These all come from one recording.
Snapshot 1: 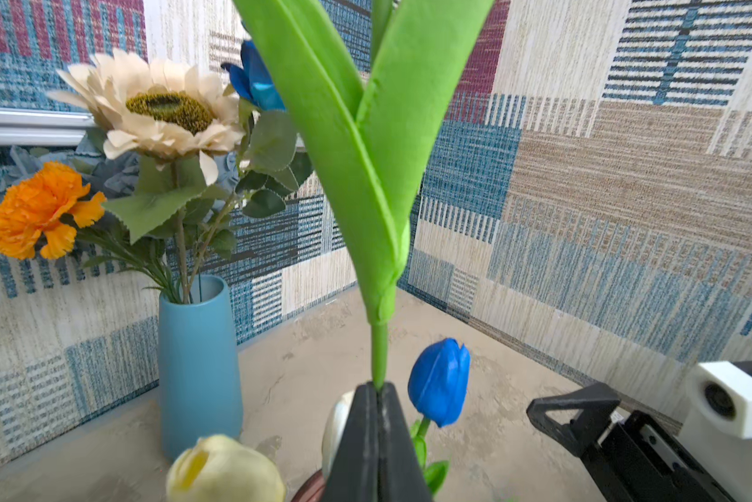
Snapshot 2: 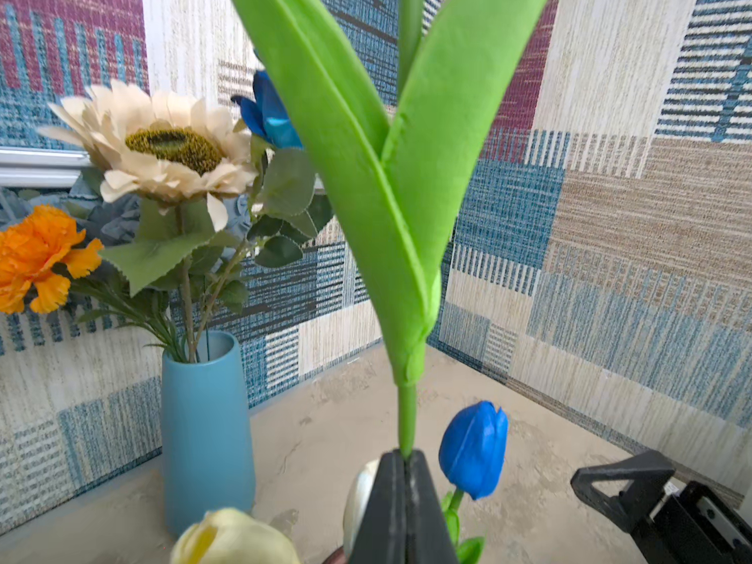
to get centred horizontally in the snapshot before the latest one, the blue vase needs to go right.
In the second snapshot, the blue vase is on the left.
